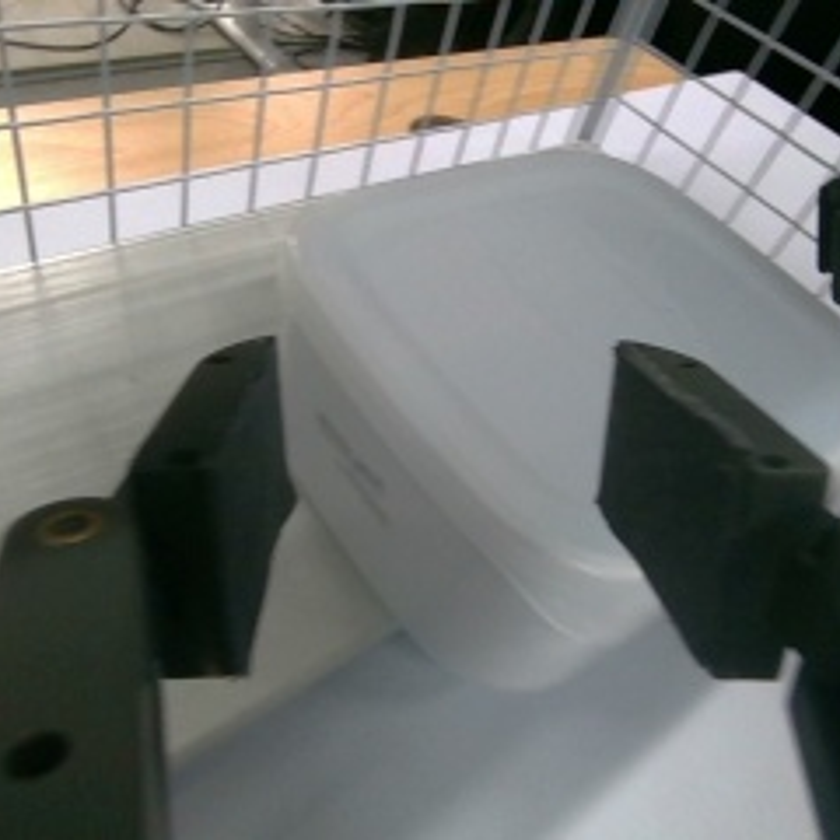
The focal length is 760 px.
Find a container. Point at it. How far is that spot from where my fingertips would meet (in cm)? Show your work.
Where the fingertips would meet: pixel (463, 433), depth ~ 11.2 cm
Container: pixel (474, 274), depth ~ 17.3 cm
Forward = object depth - fingertip depth = 17.3 - 11.2 = 6.1 cm
Right of the fingertips ~ 0.8 cm
Down from the fingertips ~ -3.5 cm
Straight-line distance = sqrt(forward**2 + right**2 + down**2) = sqrt(6.1**2 + 0.8**2 + (-3.5)**2) = 7.1 cm
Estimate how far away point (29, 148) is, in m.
0.322
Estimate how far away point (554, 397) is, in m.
0.153
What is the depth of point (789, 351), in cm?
18.5
